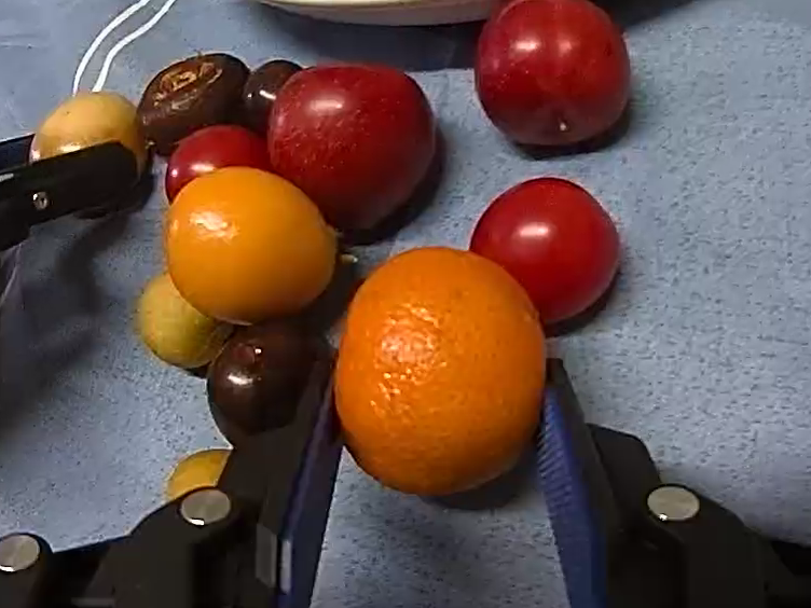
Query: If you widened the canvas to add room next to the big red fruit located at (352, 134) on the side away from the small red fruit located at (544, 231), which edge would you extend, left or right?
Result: left
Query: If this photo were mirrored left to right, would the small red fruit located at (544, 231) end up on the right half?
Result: no
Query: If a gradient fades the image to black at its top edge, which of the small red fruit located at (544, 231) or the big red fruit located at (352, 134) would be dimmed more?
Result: the big red fruit
